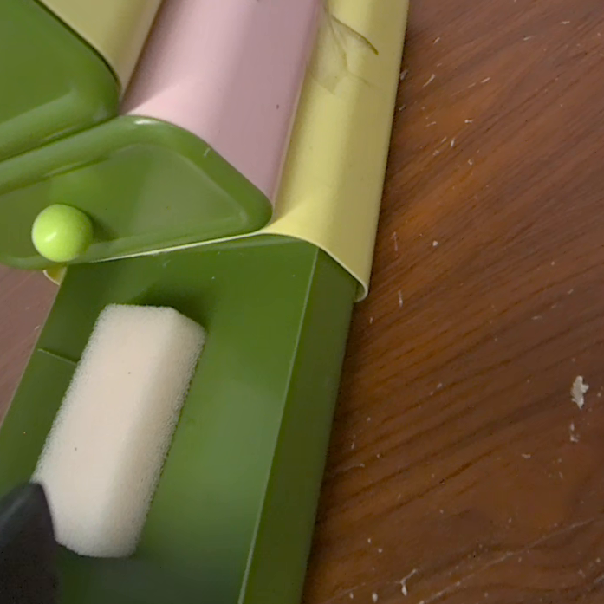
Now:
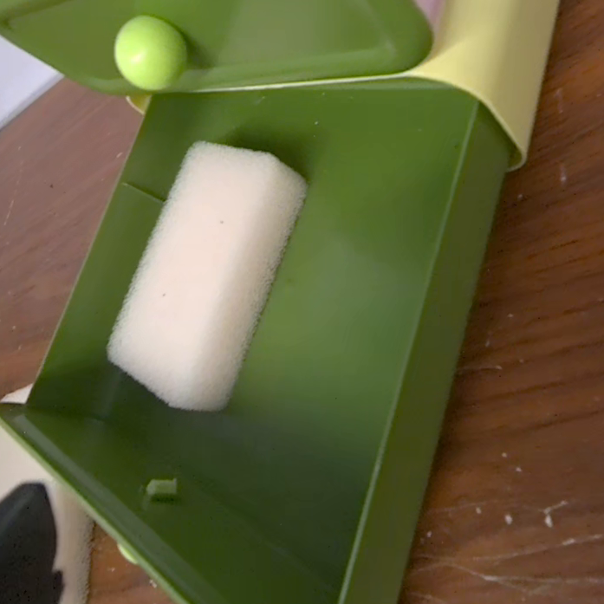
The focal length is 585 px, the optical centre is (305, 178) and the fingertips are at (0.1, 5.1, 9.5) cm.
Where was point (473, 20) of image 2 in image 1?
[308, 189]
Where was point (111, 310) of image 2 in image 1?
[24, 472]
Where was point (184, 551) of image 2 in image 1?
out of view
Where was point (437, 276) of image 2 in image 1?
[295, 387]
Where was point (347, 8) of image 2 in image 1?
[207, 190]
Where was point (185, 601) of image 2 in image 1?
out of view
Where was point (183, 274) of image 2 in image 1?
[94, 427]
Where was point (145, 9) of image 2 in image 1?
[57, 199]
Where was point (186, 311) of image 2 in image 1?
[96, 460]
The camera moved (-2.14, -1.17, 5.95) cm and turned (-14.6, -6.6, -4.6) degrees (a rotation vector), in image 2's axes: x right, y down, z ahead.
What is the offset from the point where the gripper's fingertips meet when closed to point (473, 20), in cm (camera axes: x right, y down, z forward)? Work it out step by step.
In image 1: (308, 189)
Lens distortion: small
Corrected for the turn = (308, 189) rotated by (14.6, 6.6, 4.6) degrees = (382, 40)
Shift in x = 382 − 473 = -91 px
Pixels from centre = 382 − 305 = 77 px
Depth = (focal length × move right − pixels from centre × move ahead) / shift = (585 × (-2.14) − 77 × 5.95) / (-91) = (-1251.9 − 458.15) / (-91) = -1710.05 / (-91) = 18.8 cm
Right of the camera ≈ 5.4 cm
Down from the camera ≈ -4.8 cm
Offset = (right, down, depth) − fingertips = (5.4, -4.8, 18.8) − (0.1, 5.1, 9.5) = (5.3, -9.9, 9.3) cm
Between the fingers? no
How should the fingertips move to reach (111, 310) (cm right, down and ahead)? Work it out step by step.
In image 1: (24, 472)
Lens distortion: small, but non-square pixels can throw off triangulation
Estimated depth ≈ 31.3 cm
Right of the camera ≈ -10.4 cm
Down from the camera ≈ 6.6 cm
Offset = (right, down, depth) − fingertips = (-10.4, 6.6, 31.3) − (0.1, 5.1, 9.5) = (-10.5, 1.5, 21.8) cm
Between the fingers? no
